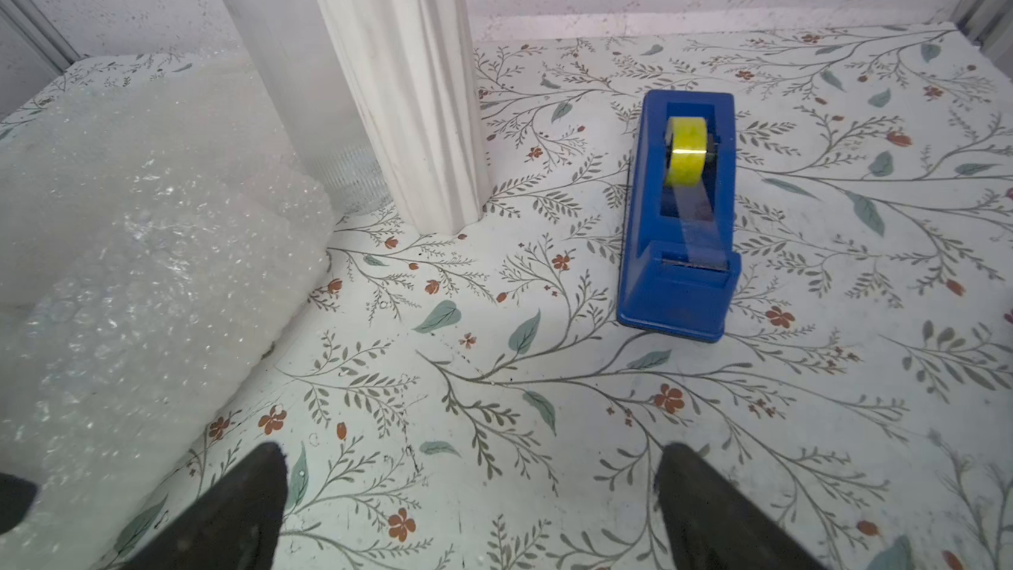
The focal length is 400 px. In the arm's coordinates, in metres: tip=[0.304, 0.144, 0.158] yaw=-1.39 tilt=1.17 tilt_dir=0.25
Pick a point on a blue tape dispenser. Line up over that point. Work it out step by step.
Blue tape dispenser: at (680, 262)
Going straight down, the gripper lands at: (521, 541)
Error right in the picture ~ 0.096 m
Error up in the picture ~ 0.107 m
Picture right, in the arm's axes = (cos(yaw), sin(yaw)) = (cos(-1.39), sin(-1.39)) = (0.180, -0.984)
Picture up, in the arm's axes = (-sin(yaw), cos(yaw)) = (0.984, 0.180)
Move = error right * picture right + error up * picture up = 0.096 * (0.180, -0.984) + 0.107 * (0.984, 0.180) = (0.123, -0.075) m
Target = tip + move = (0.304, 0.144) + (0.123, -0.075) = (0.427, 0.069) m
Distance to move = sqrt(0.123**2 + (-0.075)**2) = 0.144 m
Lined up before the move (within 0.02 m)? 0.144 >= 0.02, so no
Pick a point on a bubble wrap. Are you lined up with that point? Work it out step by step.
Bubble wrap: at (159, 319)
Going straight down, the gripper lands at: (521, 541)
Error right in the picture ~ -0.176 m
Error up in the picture ~ 0.081 m
Picture right, in the arm's axes = (cos(yaw), sin(yaw)) = (cos(-1.39), sin(-1.39)) = (0.180, -0.984)
Picture up, in the arm's axes = (-sin(yaw), cos(yaw)) = (0.984, 0.180)
Move = error right * picture right + error up * picture up = -0.176 * (0.180, -0.984) + 0.081 * (0.984, 0.180) = (0.048, 0.188) m
Target = tip + move = (0.304, 0.144) + (0.048, 0.188) = (0.352, 0.332) m
Distance to move = sqrt(0.048**2 + 0.188**2) = 0.194 m
Lined up (within 0.02 m)? 0.194 >= 0.02, so no
